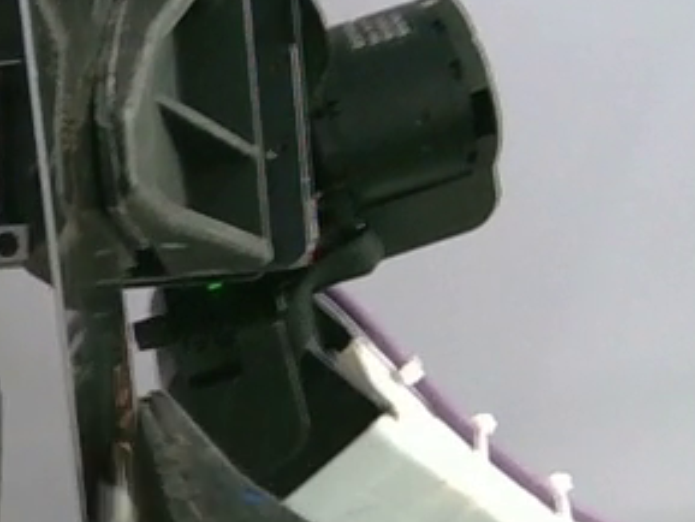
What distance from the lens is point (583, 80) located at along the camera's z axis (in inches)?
27.13

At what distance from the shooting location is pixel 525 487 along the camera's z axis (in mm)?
422

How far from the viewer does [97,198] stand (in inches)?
6.05

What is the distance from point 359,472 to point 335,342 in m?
0.046

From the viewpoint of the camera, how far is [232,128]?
0.227 meters

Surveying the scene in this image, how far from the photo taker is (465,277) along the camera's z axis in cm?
71.9

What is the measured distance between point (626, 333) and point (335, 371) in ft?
1.510

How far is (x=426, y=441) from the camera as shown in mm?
367

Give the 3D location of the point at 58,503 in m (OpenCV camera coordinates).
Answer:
(-0.201, 0.172, 0.706)

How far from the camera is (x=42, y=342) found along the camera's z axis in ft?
2.190

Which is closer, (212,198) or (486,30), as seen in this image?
(212,198)

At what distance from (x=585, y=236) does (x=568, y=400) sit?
0.388 ft

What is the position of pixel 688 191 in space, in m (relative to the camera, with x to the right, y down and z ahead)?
(0.207, -0.043, 0.730)

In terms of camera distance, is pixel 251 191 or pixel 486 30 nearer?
pixel 251 191

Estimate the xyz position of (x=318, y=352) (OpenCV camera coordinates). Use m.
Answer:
(-0.010, 0.029, 0.335)

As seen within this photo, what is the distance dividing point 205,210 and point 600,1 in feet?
1.669

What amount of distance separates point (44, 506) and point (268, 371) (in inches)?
17.77

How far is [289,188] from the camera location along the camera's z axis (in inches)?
9.11

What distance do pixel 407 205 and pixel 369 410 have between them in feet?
0.218

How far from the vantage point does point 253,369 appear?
0.317 metres
